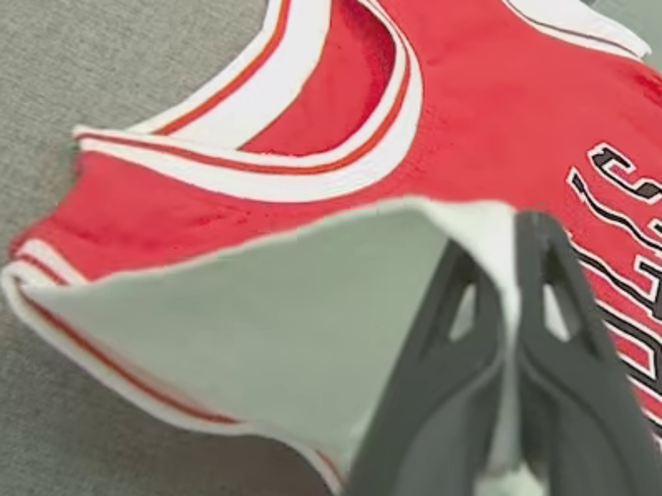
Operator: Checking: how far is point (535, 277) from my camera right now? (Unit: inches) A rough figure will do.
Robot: around 3 in
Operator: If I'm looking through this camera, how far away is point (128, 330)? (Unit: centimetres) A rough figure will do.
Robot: around 16 cm
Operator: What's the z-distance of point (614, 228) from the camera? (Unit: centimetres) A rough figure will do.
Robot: around 31 cm
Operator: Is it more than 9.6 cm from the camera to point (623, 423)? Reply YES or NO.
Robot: NO
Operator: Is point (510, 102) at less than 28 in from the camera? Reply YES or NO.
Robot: YES
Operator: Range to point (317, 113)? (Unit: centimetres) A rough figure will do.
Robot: around 27 cm
